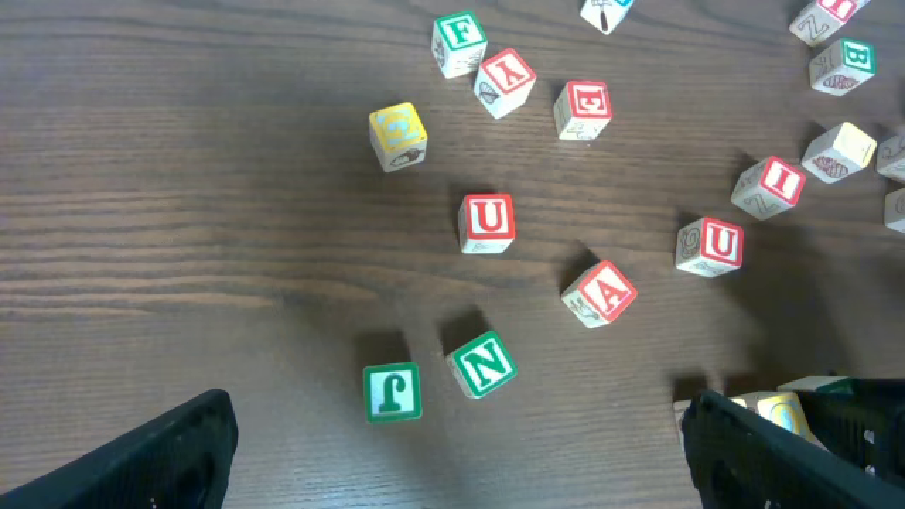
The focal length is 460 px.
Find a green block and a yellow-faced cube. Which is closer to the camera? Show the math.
Green block: pixel (390, 379), depth ~ 25.3 cm
Yellow-faced cube: pixel (398, 127), depth ~ 29.6 cm
Comparison: 25.3 < 29.6
Closer to the camera: green block
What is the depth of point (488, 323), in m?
0.30
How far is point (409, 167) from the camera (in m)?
0.32
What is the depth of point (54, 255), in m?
0.28
